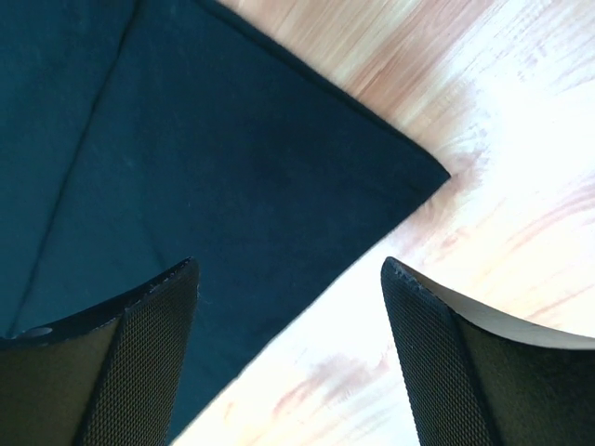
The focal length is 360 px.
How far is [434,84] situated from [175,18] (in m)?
0.112

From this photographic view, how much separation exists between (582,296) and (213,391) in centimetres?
22.6

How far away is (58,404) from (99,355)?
0.013 meters

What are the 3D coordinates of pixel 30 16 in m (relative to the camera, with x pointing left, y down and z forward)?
(0.125, -0.098, 0.169)

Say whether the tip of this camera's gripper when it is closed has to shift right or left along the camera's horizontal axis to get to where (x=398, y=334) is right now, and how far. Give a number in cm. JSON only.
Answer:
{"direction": "right", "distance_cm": 4.0}

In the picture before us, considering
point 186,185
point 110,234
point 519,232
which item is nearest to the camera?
point 519,232

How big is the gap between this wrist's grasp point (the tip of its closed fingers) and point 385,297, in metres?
0.042

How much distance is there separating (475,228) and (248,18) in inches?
5.24

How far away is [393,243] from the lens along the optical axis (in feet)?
0.569

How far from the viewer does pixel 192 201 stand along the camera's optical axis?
0.627 ft

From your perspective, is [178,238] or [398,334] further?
[178,238]

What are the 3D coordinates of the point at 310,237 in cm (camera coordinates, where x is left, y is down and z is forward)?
(-0.9, 0.8, 18.2)

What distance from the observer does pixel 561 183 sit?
0.472 ft

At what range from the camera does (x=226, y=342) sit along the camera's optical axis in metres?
0.229

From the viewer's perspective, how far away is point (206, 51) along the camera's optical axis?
15.6 cm

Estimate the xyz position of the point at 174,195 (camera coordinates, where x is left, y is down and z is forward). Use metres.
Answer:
(0.064, -0.014, 0.193)

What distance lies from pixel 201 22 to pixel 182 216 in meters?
0.096

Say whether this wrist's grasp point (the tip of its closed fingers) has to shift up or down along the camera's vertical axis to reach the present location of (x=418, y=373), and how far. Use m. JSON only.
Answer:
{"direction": "down", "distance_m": 0.027}

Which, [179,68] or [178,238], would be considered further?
[178,238]

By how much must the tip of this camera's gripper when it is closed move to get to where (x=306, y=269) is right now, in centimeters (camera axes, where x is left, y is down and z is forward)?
(-0.8, 0.5, 4.2)

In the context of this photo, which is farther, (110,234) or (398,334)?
(110,234)

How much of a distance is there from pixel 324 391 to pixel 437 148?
0.536 feet

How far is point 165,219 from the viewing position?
0.201 meters

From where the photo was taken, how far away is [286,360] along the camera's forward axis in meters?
0.223

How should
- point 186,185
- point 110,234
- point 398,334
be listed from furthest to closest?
point 110,234 > point 186,185 > point 398,334

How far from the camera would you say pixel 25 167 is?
208mm

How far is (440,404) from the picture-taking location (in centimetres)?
9.4
